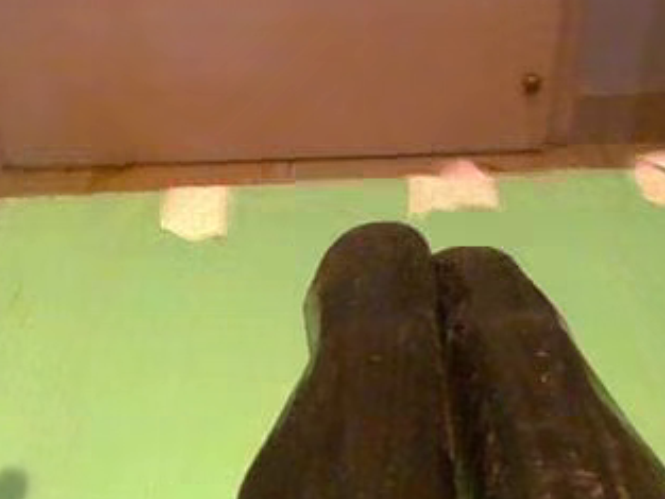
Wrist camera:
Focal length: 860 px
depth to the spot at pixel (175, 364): 359 millimeters
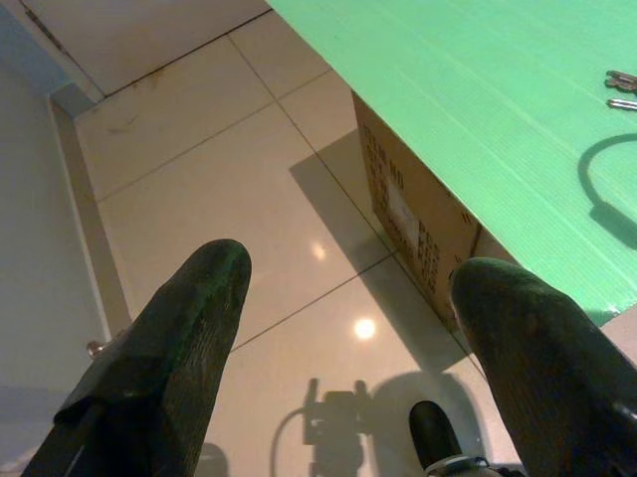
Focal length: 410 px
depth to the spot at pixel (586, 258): 222 millimeters
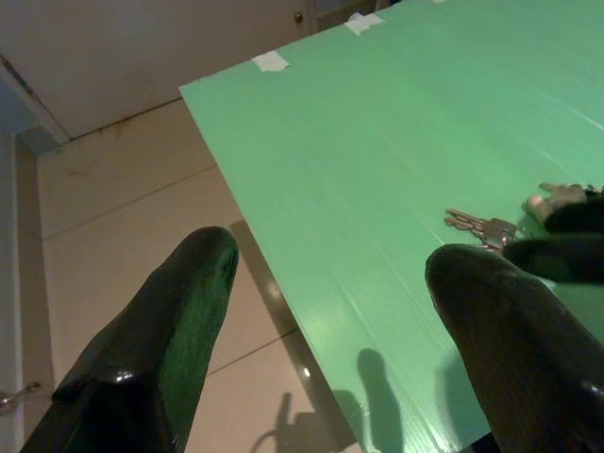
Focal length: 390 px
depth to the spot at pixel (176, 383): 65 millimeters
